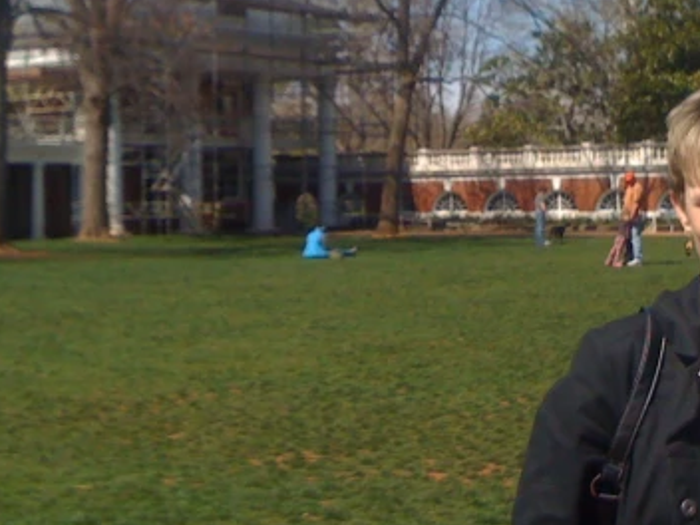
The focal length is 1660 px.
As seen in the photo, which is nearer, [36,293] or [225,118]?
[36,293]

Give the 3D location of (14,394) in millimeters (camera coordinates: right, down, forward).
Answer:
(-2977, 1175, 14888)

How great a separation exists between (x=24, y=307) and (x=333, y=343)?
302 inches

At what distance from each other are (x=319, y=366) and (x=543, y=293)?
31.7 ft

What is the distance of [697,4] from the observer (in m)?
66.1

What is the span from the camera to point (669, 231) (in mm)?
53264

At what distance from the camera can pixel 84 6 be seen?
45.3 m

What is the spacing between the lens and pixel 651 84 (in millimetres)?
66519

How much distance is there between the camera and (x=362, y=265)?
36.4 metres

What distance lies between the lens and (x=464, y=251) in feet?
140

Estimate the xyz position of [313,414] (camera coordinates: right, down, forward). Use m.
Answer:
(-0.30, 1.22, 13.41)

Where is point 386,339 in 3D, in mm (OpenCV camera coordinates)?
(427, 887, 19247)

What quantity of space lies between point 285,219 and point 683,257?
39518 mm

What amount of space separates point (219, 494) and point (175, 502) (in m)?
0.34

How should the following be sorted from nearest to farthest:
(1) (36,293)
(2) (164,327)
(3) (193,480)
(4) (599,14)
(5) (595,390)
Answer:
(5) (595,390), (3) (193,480), (2) (164,327), (1) (36,293), (4) (599,14)

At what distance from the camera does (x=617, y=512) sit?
296 centimetres

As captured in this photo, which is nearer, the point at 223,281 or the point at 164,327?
the point at 164,327

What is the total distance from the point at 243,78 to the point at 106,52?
988 inches

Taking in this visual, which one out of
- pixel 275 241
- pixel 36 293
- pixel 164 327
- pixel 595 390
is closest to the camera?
pixel 595 390

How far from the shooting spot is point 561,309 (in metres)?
22.6

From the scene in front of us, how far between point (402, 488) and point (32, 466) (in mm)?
2624

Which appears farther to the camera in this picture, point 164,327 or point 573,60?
point 573,60

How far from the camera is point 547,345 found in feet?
59.1
